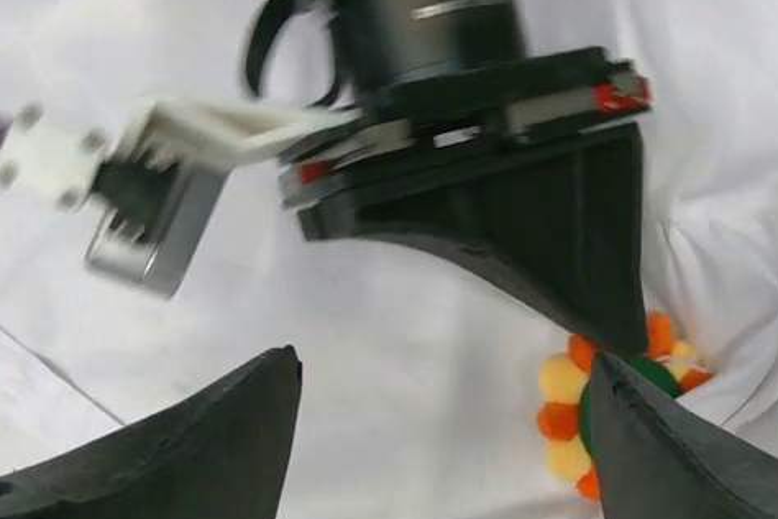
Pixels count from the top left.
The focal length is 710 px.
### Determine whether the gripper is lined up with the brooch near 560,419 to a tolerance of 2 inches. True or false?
False

